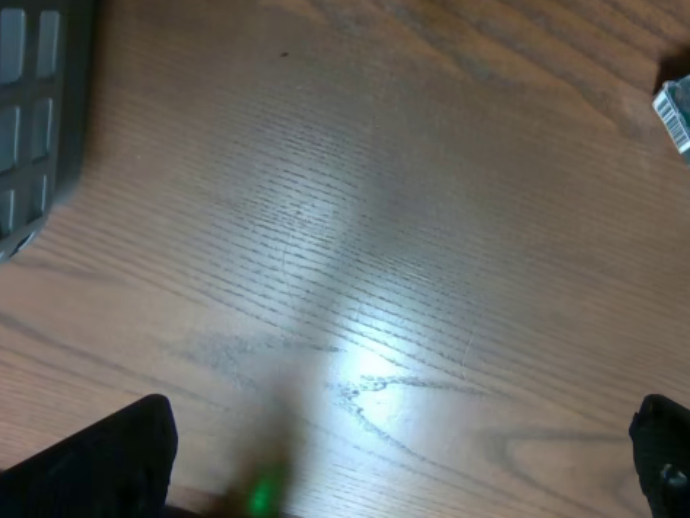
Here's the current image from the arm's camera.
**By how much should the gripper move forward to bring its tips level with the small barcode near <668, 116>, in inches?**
6.5 in or so.

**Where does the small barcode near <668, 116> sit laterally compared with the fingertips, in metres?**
For the small barcode near <668, 116>: 0.132 m right.

